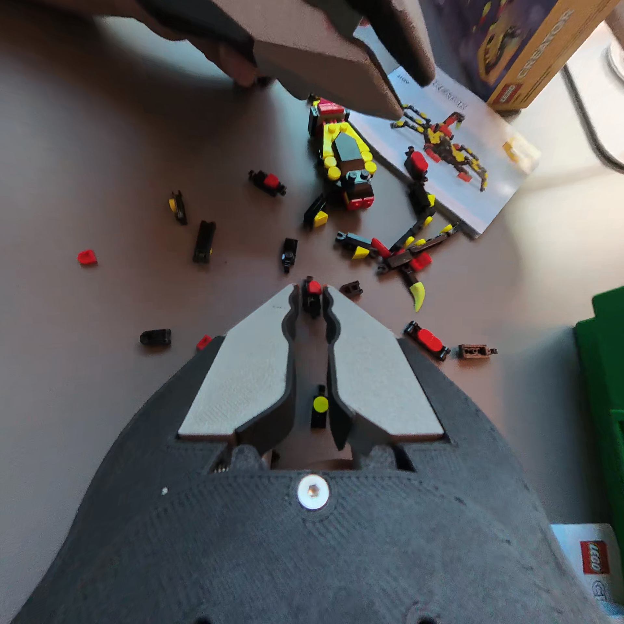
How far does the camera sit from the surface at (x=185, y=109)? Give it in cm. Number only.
18.3
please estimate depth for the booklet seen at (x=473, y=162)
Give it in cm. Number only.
19.8
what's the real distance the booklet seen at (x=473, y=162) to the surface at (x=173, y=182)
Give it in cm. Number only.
21.4
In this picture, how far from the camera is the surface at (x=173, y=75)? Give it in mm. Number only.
189
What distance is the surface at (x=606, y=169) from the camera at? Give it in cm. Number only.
21.5
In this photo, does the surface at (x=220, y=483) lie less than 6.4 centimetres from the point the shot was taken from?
yes
